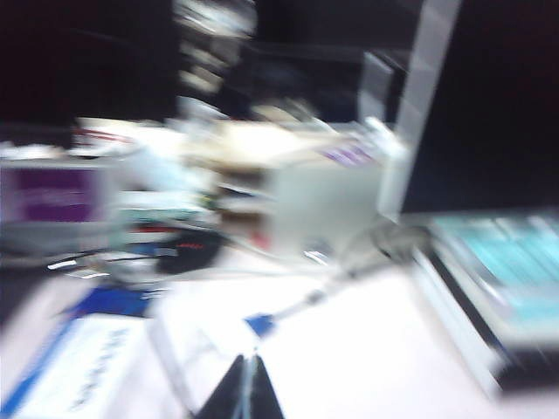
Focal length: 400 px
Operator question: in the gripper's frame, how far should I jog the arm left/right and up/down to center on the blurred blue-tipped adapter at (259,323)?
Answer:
left by 0.027 m, down by 0.277 m
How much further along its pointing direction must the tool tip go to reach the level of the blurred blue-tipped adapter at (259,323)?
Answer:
~0.293 m
